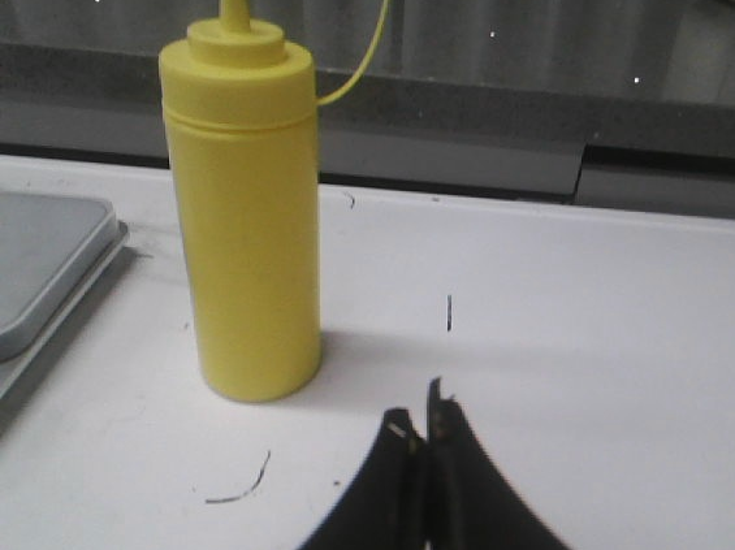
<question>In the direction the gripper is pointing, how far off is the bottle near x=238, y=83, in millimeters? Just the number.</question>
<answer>150</answer>
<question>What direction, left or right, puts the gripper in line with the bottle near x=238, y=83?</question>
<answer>left</answer>
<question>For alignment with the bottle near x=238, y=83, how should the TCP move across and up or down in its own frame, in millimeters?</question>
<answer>68 to the left, 55 up</answer>
